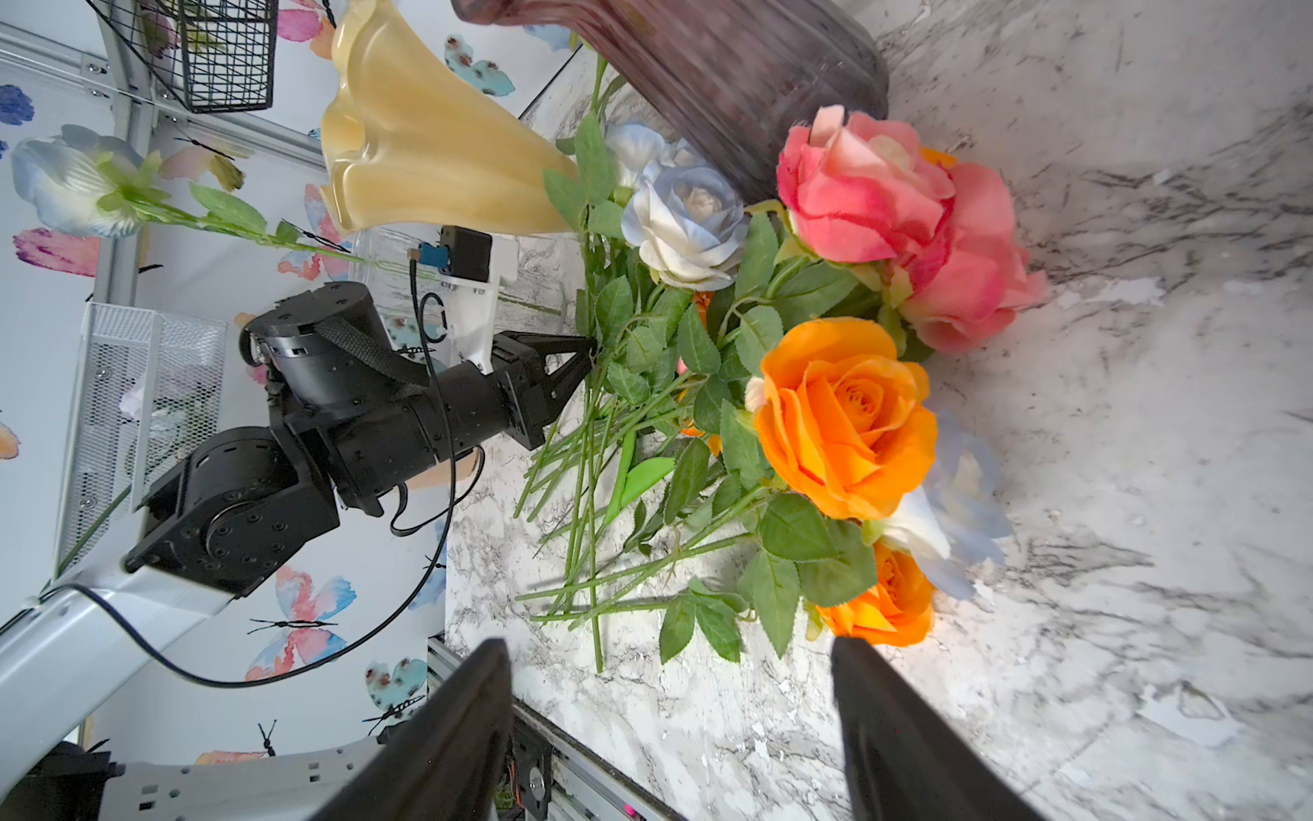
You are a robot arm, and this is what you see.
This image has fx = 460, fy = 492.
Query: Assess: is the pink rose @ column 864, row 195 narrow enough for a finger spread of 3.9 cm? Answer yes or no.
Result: no
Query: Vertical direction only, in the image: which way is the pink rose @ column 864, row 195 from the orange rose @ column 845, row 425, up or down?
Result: up
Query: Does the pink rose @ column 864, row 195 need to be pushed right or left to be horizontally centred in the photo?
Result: left
